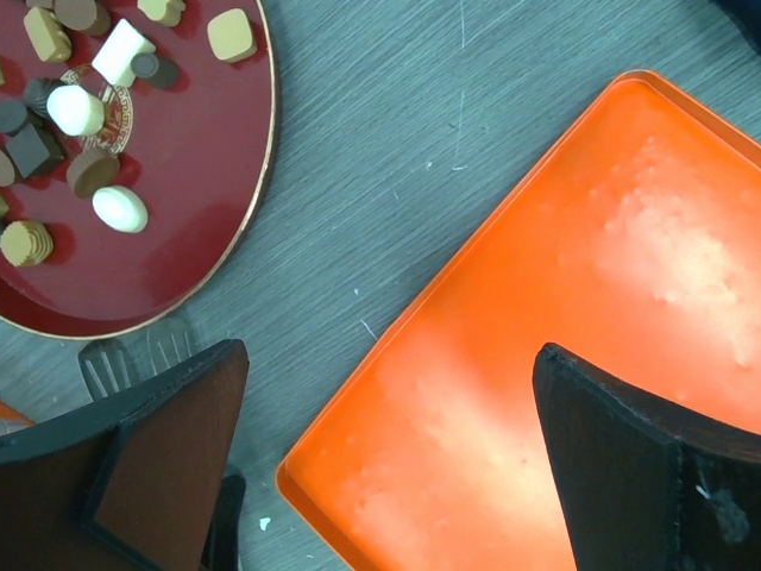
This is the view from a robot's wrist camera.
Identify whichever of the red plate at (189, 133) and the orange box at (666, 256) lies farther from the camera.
The red plate.
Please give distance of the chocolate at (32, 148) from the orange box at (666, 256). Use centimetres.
40.0 centimetres.
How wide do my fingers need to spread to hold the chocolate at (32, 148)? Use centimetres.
3.2 centimetres.
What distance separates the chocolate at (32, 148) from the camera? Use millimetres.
339 millimetres.
